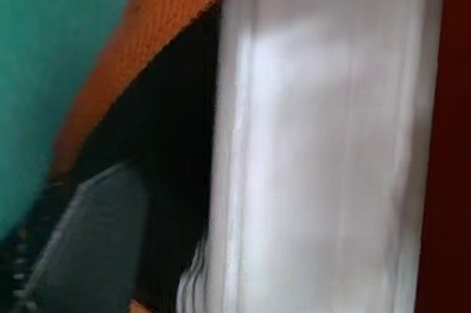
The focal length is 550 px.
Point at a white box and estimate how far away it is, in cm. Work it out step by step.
Pixel: (326, 143)
Opposite edges: (216, 108), (429, 130)
Size in the image = sqrt((429 - 216)**2 + (130 - 108)**2) = 214 px
True size ~ 3.1 cm
Depth = focal length * true size / size in the image = 550 * 3.1 / 214 = 8.0 cm
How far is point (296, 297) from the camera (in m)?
0.083
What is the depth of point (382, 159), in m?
0.078
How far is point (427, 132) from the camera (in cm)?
7.9
